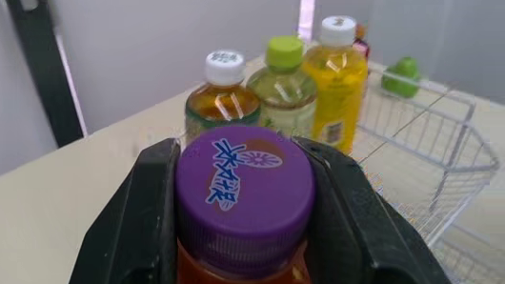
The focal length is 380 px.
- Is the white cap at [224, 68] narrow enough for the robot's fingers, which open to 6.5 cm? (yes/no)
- yes
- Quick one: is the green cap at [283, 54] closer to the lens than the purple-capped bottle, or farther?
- farther
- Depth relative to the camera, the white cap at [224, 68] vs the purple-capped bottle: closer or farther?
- farther
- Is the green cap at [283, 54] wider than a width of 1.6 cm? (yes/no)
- yes
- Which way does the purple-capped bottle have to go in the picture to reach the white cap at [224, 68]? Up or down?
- up
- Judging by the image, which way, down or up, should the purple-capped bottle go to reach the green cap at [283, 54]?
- up
